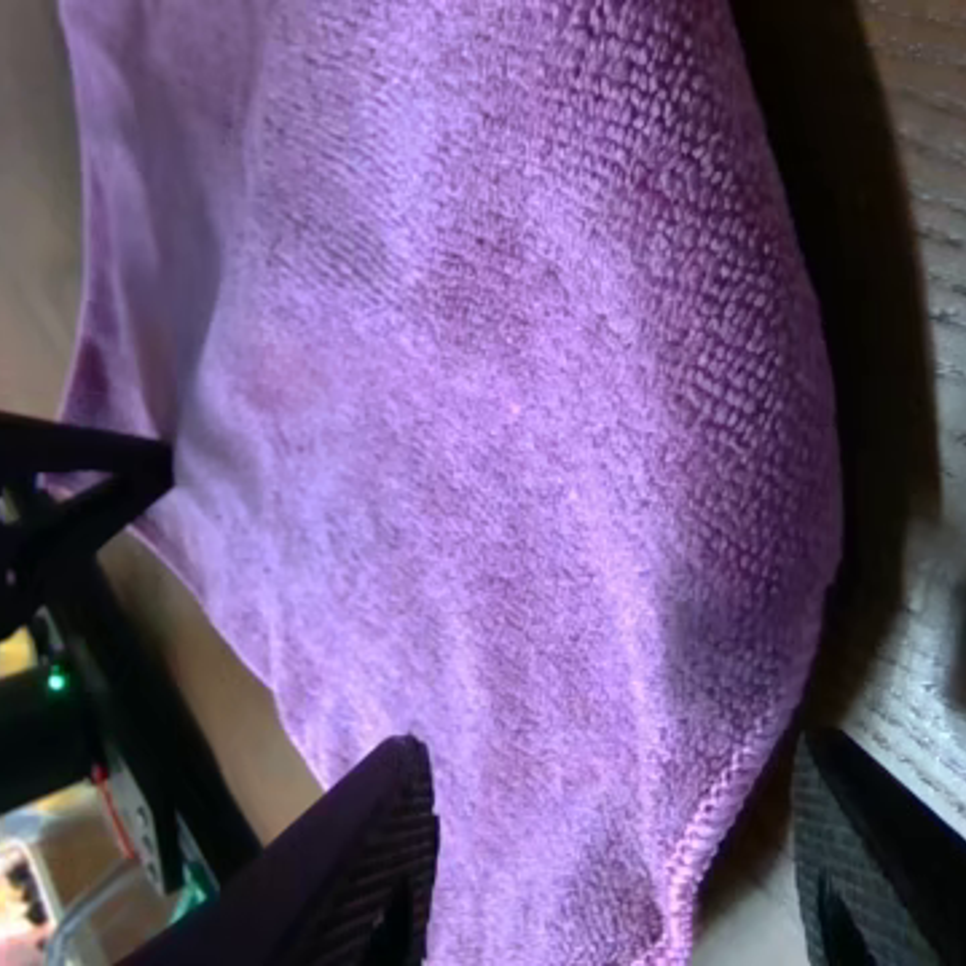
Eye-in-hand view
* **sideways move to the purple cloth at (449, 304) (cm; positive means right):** -2.4
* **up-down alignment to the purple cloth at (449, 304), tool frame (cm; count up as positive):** 3.8
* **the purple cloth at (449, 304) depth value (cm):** 14.0
